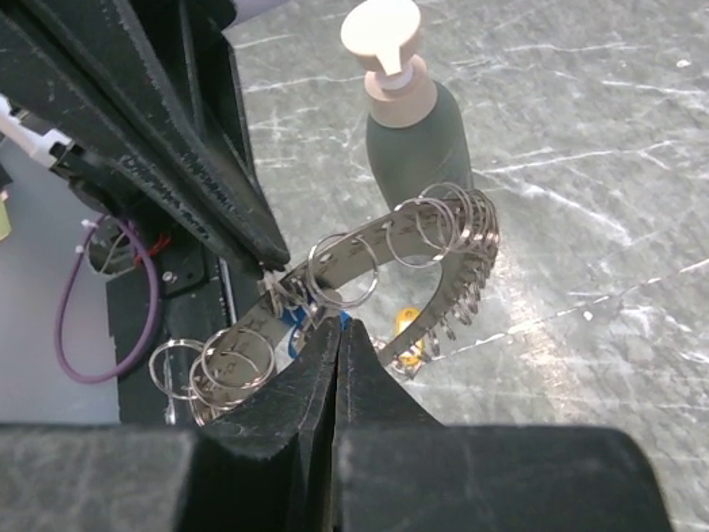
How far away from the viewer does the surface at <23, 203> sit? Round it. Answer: 0.66 metres
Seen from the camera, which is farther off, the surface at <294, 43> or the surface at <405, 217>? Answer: The surface at <294, 43>
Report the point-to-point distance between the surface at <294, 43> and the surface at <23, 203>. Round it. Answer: 0.39 metres
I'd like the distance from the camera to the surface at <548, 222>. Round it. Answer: 0.45 metres
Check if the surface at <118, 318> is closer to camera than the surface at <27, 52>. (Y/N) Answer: N
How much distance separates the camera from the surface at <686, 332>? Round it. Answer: 0.38 metres
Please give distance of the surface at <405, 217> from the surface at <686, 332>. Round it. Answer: 0.32 metres
